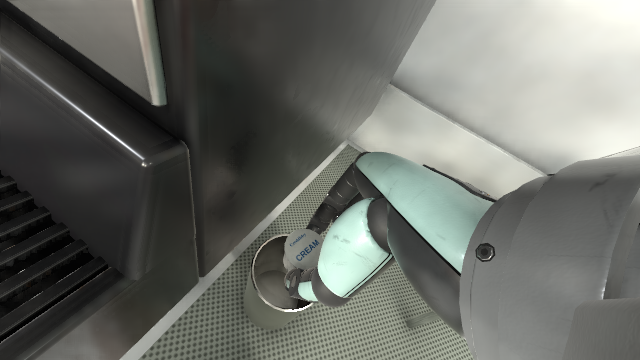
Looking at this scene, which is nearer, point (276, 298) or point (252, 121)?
point (252, 121)

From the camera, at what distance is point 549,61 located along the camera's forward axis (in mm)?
351

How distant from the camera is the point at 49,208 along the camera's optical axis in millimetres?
99

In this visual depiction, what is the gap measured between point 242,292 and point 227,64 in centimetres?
26.1

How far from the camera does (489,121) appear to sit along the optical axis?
427 millimetres

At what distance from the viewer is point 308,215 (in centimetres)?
36.6

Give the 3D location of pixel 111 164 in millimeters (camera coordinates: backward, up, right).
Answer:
(-73, 5, -68)

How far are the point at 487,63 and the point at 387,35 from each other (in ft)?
0.958

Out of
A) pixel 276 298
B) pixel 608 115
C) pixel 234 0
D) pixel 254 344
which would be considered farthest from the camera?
pixel 608 115

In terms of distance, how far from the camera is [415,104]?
1.490 feet

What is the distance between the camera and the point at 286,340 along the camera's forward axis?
24.4 centimetres

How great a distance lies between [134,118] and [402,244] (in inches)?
3.87

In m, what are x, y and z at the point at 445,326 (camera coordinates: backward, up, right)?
(-0.318, -0.207, 0.178)

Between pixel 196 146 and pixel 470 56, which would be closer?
pixel 196 146

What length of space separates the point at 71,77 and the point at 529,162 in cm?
60.2

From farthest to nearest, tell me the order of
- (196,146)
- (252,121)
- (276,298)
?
1. (276,298)
2. (252,121)
3. (196,146)

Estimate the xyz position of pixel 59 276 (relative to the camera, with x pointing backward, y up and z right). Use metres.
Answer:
(-0.135, -0.058, -0.157)

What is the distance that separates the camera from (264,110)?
10.4cm

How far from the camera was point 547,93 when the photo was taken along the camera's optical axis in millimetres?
370

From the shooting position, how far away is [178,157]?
7.6cm

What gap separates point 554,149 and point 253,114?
544 millimetres

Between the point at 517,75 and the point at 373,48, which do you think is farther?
the point at 517,75

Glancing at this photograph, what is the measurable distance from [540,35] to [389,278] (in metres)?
0.435
